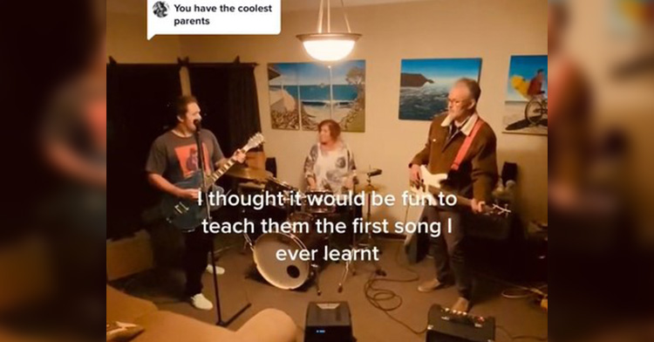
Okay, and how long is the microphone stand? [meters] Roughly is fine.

1.6 m

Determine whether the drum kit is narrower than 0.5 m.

no

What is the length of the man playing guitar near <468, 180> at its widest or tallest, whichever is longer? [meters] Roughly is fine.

1.8 m

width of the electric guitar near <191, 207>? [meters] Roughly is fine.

0.3 m

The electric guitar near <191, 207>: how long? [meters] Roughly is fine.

1.0 m

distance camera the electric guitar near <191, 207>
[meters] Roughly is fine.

4.1 m

